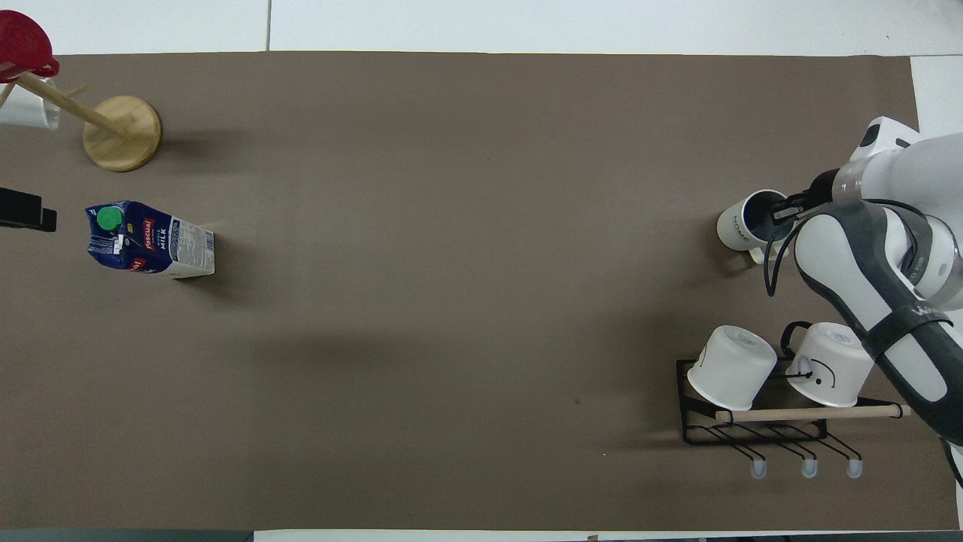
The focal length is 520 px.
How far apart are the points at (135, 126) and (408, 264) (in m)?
0.524
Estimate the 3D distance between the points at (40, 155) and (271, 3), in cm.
47.4
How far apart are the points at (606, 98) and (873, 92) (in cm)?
45.7
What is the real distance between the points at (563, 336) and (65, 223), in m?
0.860
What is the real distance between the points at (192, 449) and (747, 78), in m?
1.103
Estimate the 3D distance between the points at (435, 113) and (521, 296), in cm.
34.8
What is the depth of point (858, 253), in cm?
48.0
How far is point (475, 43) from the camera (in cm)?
90.8
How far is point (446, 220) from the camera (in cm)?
86.5
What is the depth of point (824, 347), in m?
0.700
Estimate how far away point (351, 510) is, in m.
0.816
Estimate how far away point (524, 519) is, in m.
0.812
